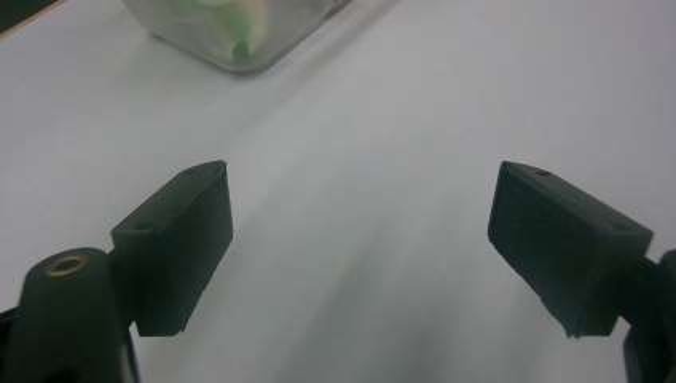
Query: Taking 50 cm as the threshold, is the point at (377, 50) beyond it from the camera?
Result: nope
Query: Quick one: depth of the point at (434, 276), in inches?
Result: about 5.2 in
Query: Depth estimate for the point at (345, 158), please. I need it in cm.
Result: about 17.1 cm
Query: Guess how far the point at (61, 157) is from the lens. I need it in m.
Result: about 0.199 m
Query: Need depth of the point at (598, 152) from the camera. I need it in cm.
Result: about 15.4 cm
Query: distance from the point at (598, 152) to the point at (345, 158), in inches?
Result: about 4.5 in
